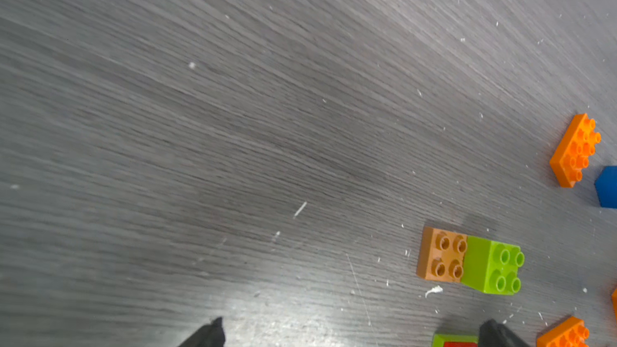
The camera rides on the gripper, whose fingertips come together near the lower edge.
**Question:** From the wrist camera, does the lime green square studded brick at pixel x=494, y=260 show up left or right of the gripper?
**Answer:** right

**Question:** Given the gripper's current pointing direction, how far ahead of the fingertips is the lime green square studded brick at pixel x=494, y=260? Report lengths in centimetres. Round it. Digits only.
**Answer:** 8

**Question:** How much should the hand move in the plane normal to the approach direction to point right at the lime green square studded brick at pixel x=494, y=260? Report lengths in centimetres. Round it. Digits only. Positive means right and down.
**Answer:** 10, 3

